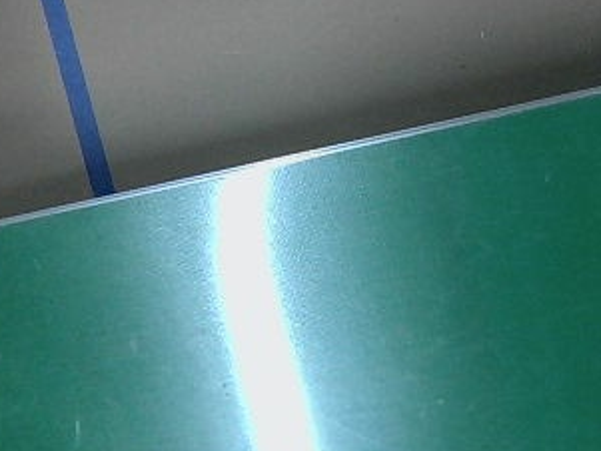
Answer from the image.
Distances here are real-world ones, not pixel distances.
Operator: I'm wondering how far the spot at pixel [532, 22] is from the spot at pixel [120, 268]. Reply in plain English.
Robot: Roughly 172 mm.
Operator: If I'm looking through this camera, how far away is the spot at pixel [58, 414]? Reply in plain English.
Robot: It's roughly 350 mm from the lens.
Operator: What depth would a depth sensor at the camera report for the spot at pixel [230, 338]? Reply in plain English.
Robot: It's about 322 mm away.
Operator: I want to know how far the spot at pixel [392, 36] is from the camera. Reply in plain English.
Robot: 351 mm, roughly.
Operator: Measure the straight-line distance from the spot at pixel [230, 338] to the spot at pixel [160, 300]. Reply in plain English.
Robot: I'd say 28 mm.
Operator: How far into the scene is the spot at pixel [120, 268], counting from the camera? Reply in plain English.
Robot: The spot at pixel [120, 268] sits about 331 mm away.
